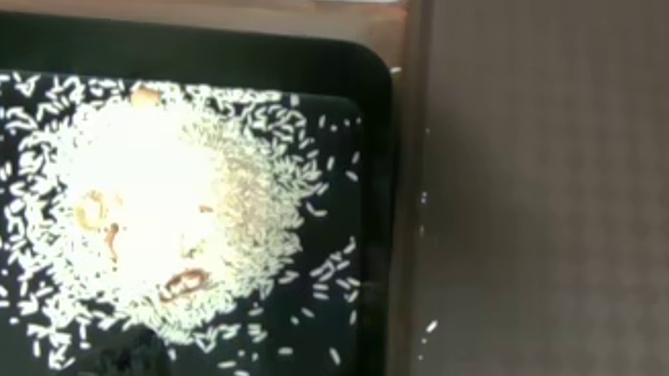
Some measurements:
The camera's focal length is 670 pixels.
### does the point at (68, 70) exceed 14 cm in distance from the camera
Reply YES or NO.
YES.

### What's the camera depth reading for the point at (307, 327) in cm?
31.4 cm.

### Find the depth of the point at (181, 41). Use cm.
33.2 cm.

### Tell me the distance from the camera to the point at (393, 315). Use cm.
31.0 cm.

